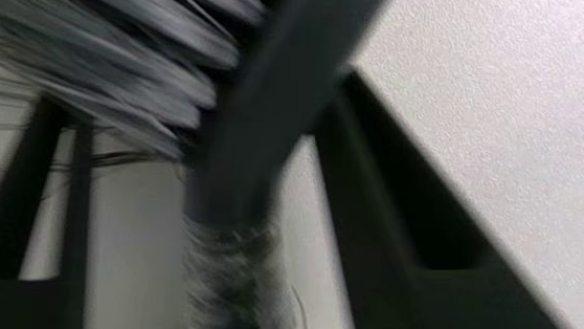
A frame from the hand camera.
<question>Distance of the surface at (532, 125) from the lens in centimeters? Just the number.</question>
<answer>14.1</answer>
<question>Distance of the surface at (573, 115) from the lens in centimeters? Just the number.</question>
<answer>14.1</answer>
<question>Distance of the surface at (343, 9) from the lens in centimeters? Just the number.</question>
<answer>8.6</answer>
